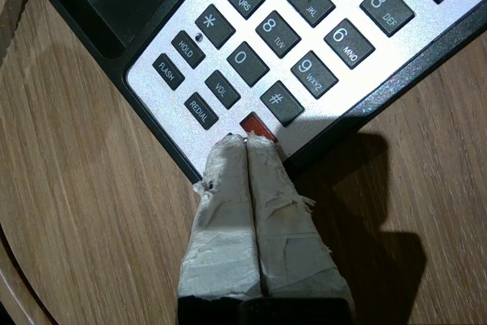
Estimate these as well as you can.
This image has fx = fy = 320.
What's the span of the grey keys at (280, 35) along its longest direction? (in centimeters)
1.5 centimeters
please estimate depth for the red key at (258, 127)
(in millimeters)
126 millimeters
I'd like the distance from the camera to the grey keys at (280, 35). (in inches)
4.6 inches
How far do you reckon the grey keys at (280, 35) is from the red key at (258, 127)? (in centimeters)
3.5 centimeters
